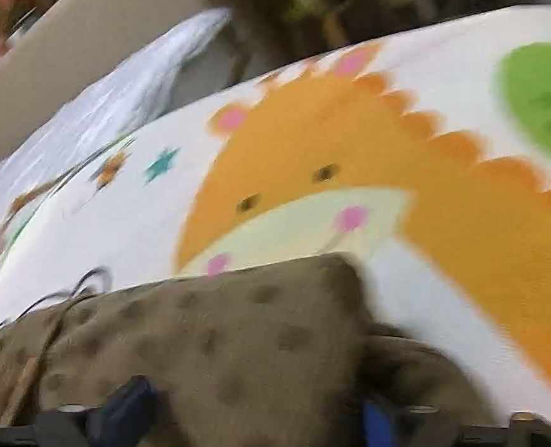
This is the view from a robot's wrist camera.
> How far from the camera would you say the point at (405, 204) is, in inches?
9.2 in
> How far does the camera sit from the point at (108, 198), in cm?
49.5 cm
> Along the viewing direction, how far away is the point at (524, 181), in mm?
201 mm
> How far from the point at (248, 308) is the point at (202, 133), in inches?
13.4 in
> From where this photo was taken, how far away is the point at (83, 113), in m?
1.164 m
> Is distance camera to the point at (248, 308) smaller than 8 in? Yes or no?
yes
